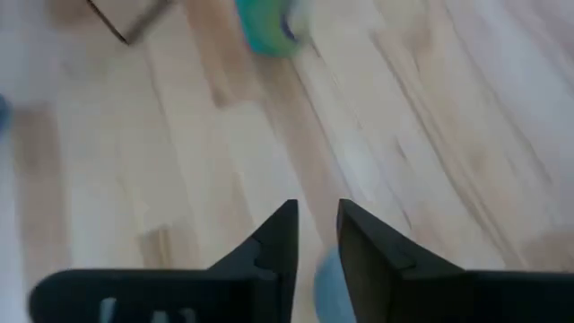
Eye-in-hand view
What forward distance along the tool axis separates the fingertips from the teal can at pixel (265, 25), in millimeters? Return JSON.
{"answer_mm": 168}
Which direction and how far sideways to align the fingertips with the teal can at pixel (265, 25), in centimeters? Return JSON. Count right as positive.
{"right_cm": -3.5}
